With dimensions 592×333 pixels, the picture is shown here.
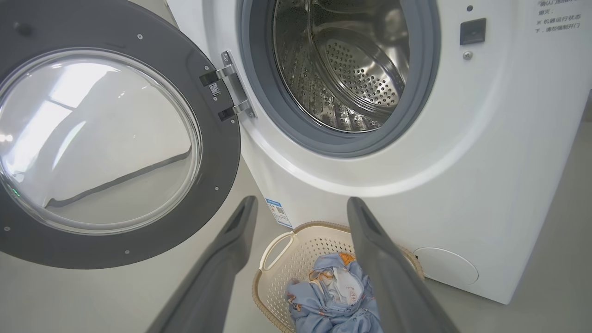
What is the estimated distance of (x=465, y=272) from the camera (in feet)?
1.225

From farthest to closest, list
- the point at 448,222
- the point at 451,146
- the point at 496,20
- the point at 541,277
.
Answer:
the point at 541,277
the point at 448,222
the point at 451,146
the point at 496,20

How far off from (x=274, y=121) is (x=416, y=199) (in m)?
0.294

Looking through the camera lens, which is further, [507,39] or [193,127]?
[193,127]

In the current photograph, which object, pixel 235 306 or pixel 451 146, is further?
pixel 235 306

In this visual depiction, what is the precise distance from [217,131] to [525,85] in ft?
1.477

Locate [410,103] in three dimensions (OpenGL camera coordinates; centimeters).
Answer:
(14.9, 8.0, -28.6)

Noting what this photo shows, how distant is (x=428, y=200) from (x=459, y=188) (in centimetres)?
5.0

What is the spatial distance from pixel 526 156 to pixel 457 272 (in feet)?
0.825

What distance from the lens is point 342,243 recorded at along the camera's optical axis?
1.625 ft

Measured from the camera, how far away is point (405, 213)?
1.242 feet

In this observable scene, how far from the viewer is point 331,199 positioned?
47.8 cm

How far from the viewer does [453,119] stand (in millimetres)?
267

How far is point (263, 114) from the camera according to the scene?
1.555 ft

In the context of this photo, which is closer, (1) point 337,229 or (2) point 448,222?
(2) point 448,222

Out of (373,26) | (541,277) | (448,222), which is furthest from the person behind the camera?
(373,26)

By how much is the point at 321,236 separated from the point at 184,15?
1.737 feet

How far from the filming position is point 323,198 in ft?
1.626

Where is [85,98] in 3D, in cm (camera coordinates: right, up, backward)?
(-33.0, 11.0, -35.3)

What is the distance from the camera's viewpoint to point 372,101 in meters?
0.627

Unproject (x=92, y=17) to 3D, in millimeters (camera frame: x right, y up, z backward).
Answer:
(-295, 220, -320)

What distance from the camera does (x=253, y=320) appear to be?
0.512 meters

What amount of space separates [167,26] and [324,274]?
1.727 ft
